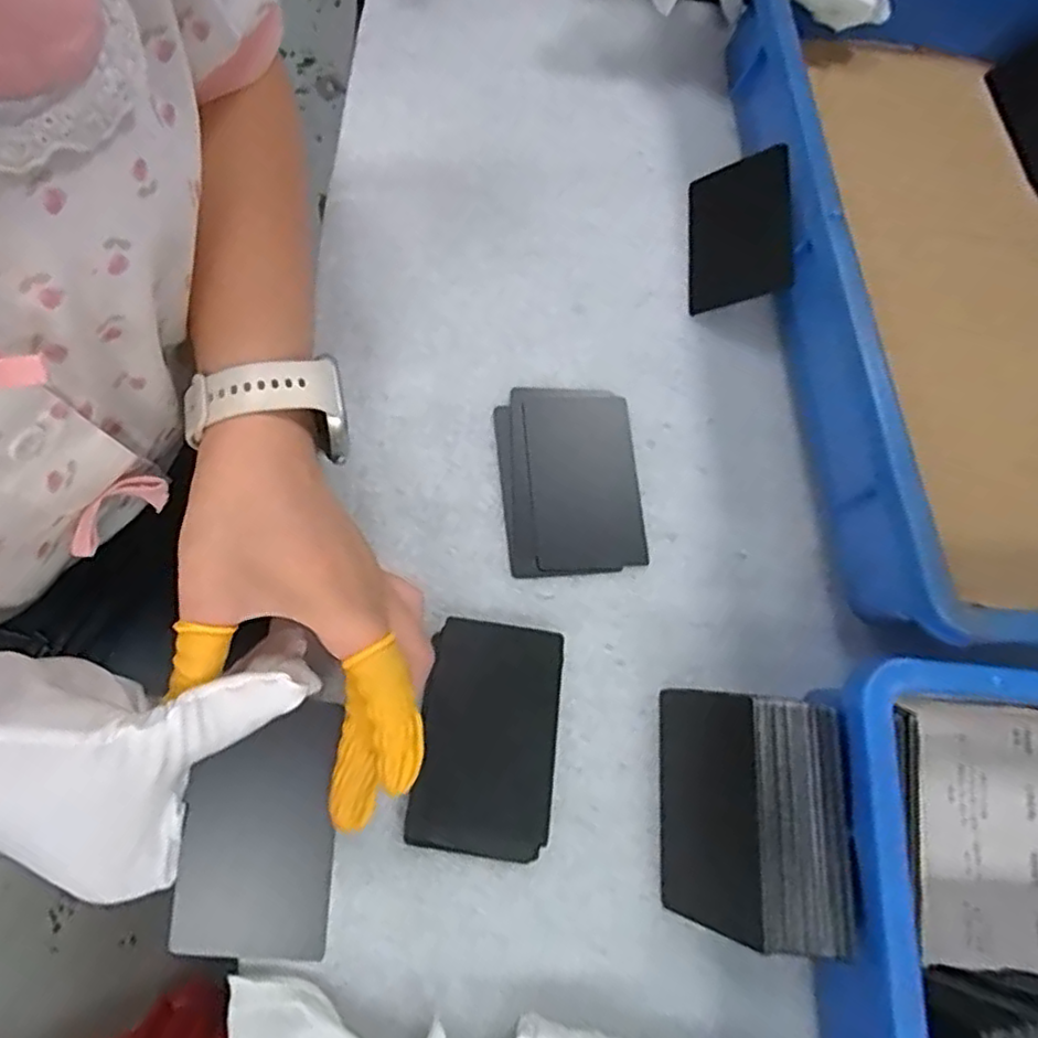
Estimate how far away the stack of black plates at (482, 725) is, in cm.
30.7
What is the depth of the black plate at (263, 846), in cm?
26.5
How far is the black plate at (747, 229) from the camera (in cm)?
38.5
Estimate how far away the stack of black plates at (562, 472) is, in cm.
34.8
